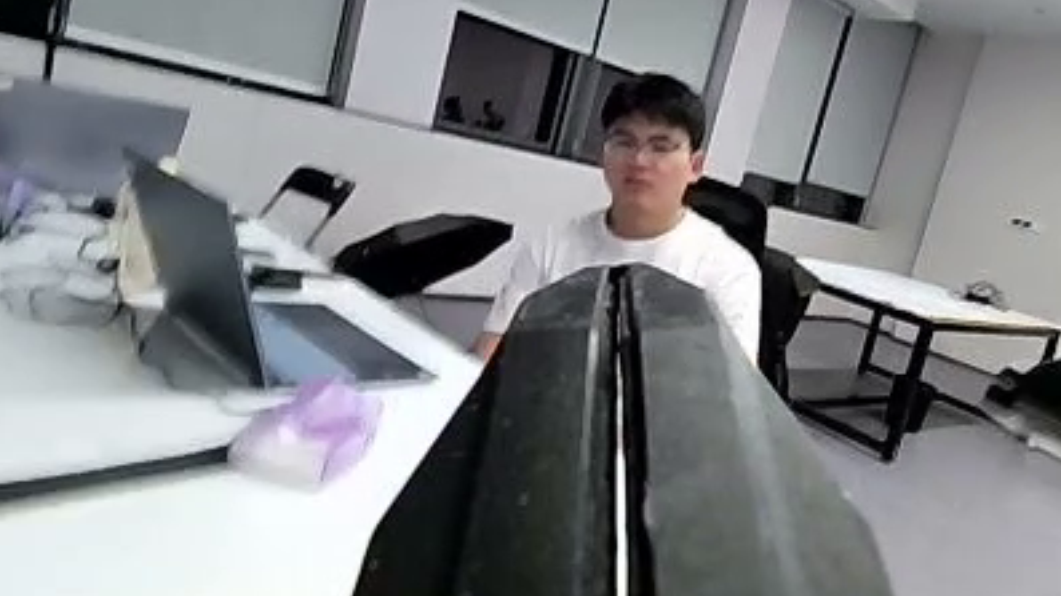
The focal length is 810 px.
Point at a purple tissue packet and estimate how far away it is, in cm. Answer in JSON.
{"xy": [306, 442], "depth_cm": 76.6}
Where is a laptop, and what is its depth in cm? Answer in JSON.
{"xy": [180, 223], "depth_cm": 97.8}
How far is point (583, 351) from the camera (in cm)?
7.4
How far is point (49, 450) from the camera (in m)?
0.710
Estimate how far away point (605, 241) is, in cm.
149.5
